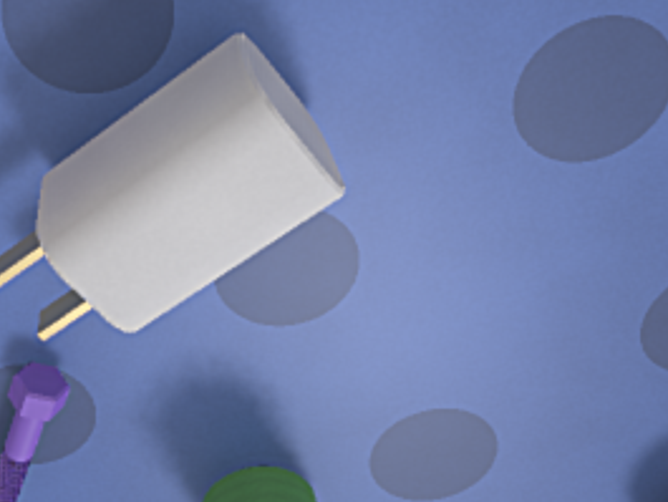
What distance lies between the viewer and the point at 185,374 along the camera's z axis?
18.1 centimetres

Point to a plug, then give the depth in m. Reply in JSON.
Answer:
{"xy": [177, 192], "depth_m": 0.127}

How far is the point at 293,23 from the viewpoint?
14.5cm

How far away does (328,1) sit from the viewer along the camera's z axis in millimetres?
144

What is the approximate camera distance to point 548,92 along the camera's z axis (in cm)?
16.1

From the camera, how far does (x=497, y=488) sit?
21.5 cm

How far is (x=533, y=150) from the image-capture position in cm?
16.7

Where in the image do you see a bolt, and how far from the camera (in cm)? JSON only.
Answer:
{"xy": [34, 407], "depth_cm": 16.6}

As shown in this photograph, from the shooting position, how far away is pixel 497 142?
16.5 cm
